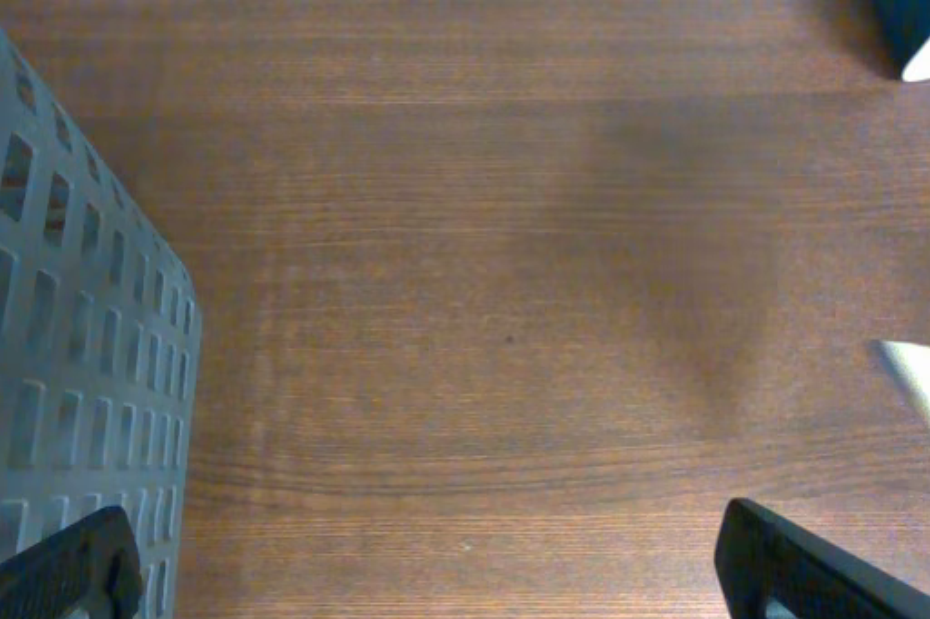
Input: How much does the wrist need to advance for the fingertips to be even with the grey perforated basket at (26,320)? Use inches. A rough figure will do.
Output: 4 inches
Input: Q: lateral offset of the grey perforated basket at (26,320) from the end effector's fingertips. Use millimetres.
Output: left 127 millimetres
